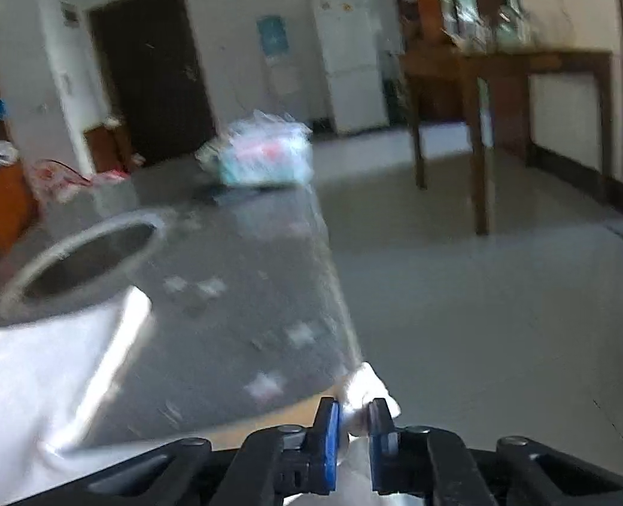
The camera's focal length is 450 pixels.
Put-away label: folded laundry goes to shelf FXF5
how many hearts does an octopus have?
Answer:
three
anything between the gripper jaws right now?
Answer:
a bit of white fabric
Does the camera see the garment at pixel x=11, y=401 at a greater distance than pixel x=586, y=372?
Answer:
Nope
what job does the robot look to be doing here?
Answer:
handling or folding white cloth
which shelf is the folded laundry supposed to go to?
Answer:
shelf FXF5
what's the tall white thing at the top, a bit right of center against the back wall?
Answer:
It looks like a white refrigerator.
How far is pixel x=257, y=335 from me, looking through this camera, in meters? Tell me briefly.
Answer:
Close to 0.33 m.
